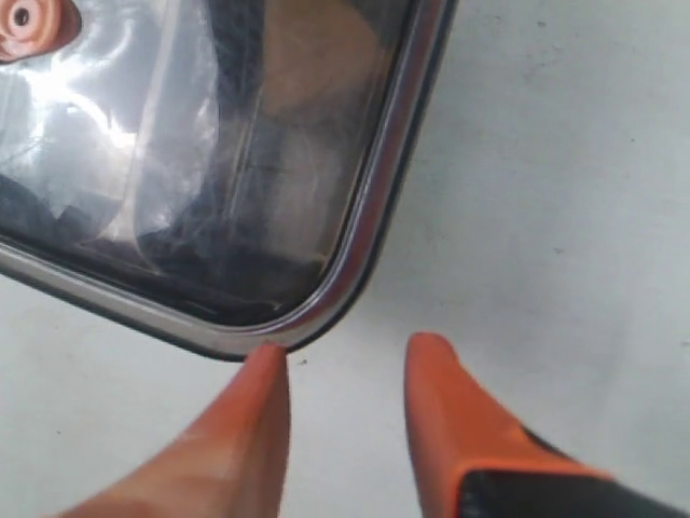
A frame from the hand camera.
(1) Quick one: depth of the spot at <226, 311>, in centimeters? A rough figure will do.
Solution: About 17 cm.
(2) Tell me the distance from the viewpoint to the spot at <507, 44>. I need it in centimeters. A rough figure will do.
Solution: About 20 cm.
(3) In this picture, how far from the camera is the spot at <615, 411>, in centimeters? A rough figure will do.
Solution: About 19 cm.
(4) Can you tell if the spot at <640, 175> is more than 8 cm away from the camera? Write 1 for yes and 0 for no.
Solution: 1
